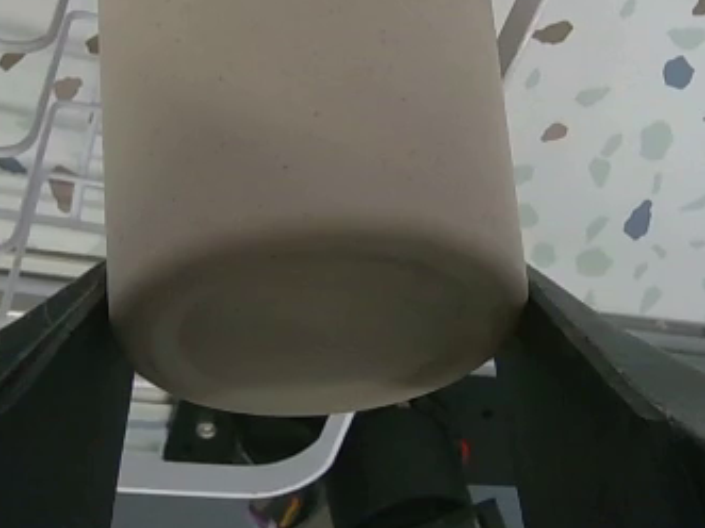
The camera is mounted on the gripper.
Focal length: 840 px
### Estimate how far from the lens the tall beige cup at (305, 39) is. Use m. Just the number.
0.11

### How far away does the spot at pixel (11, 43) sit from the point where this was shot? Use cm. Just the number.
27

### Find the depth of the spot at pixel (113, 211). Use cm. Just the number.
12

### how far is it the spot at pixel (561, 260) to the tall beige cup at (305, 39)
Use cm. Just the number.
29

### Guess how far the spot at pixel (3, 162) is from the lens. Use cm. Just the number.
30

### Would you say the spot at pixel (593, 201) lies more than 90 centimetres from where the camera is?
No

